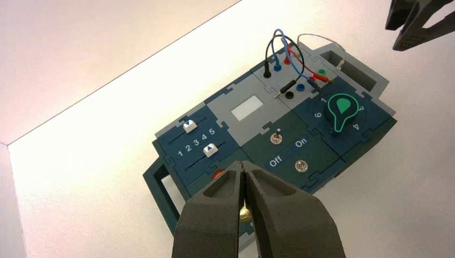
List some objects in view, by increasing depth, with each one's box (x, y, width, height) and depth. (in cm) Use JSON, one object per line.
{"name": "control panel box", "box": [144, 44, 253, 189], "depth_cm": 34.3}
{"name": "black probe cable", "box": [263, 34, 42, 64], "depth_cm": 39.7}

